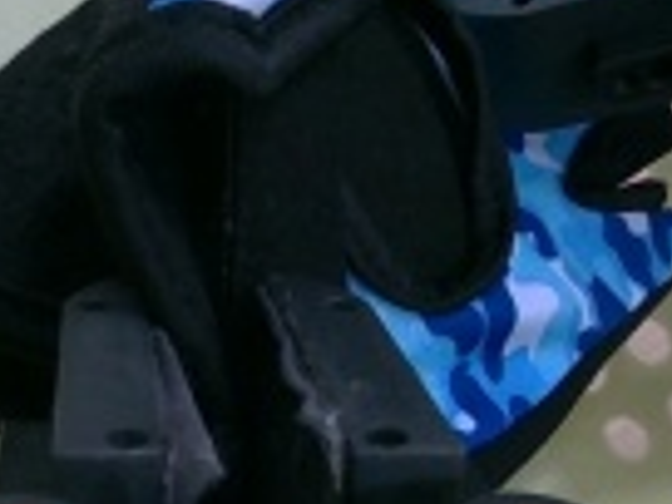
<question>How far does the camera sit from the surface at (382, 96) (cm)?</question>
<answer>12.5 cm</answer>
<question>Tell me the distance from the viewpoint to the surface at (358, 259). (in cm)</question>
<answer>11.6 cm</answer>
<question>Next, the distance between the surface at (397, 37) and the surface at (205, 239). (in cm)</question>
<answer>4.3 cm</answer>
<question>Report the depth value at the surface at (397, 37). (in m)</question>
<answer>0.129 m</answer>
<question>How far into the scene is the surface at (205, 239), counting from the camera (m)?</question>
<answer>0.099 m</answer>
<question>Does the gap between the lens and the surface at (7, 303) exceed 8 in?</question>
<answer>no</answer>
